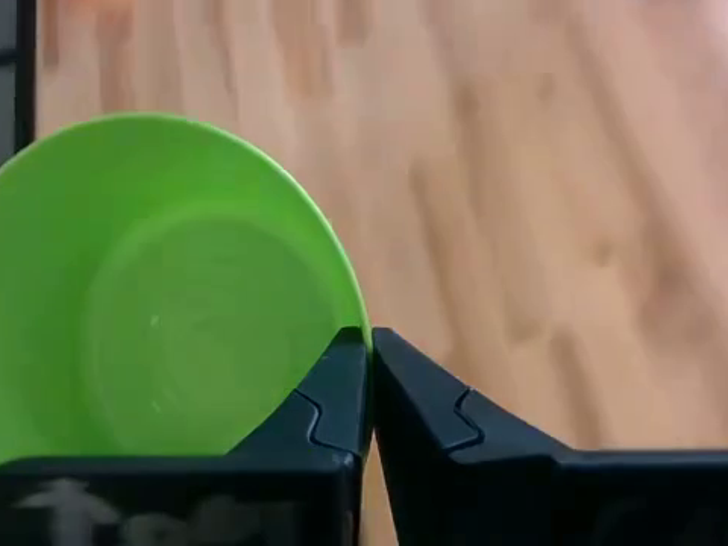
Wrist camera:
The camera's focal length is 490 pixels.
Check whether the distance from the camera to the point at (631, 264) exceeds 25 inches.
No
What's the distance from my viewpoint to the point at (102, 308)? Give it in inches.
5.6 inches
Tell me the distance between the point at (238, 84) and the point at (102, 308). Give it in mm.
341 millimeters
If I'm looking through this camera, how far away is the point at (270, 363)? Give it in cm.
14.1 centimeters
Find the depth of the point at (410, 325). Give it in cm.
36.9 centimeters
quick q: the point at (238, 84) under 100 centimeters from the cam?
Yes
